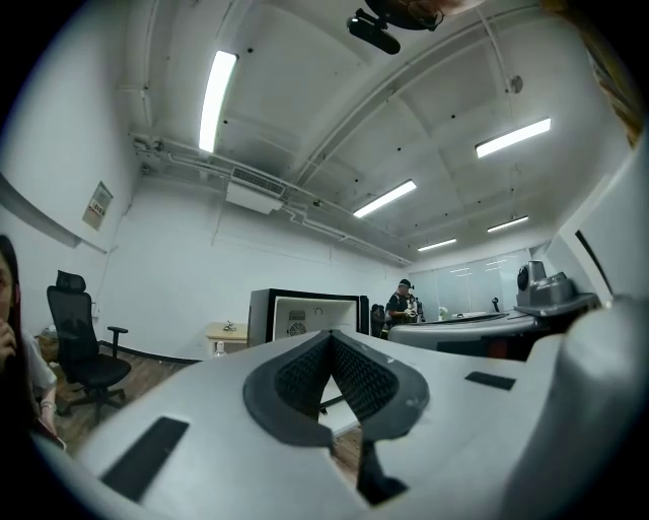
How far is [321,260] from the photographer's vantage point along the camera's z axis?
3.444m

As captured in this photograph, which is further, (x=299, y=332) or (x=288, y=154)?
(x=288, y=154)

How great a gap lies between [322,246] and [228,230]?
6.575 feet

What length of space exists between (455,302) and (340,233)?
427.3 cm

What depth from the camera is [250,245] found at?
258.4cm

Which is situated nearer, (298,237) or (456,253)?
(298,237)

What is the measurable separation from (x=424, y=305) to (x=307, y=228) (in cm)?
459.2

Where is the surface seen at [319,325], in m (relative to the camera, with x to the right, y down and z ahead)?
(-0.030, 0.342, 0.741)

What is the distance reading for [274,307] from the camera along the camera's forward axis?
0.444 meters

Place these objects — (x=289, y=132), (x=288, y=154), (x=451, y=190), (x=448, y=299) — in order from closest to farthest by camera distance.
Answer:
1. (x=289, y=132)
2. (x=288, y=154)
3. (x=451, y=190)
4. (x=448, y=299)

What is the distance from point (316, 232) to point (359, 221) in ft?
4.119

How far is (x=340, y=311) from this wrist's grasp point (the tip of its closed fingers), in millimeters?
634

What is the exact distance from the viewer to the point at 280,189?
7.304ft

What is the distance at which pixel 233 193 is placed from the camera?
6.979 ft

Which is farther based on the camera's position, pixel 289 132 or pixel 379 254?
pixel 379 254

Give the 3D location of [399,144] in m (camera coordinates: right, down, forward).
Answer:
(1.164, -1.808, 1.966)

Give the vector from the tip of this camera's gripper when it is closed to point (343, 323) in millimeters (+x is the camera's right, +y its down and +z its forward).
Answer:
(73, 248, 564)

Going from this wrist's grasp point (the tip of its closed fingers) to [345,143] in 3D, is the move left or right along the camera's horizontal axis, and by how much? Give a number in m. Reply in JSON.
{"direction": "right", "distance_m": 0.296}

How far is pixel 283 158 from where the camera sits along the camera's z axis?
2183 millimetres

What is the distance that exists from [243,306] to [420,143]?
3926 mm

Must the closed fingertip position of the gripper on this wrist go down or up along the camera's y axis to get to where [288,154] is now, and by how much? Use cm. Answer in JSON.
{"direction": "up", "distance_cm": 168.8}

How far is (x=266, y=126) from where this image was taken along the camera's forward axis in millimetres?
1617

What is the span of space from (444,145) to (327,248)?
3103 mm

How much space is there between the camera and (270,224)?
113.13 inches

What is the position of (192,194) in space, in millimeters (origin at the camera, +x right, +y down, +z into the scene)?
(-2330, -1116, 2051)

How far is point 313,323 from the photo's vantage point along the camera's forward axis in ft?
2.374

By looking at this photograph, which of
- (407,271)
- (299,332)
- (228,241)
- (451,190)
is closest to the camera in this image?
(299,332)
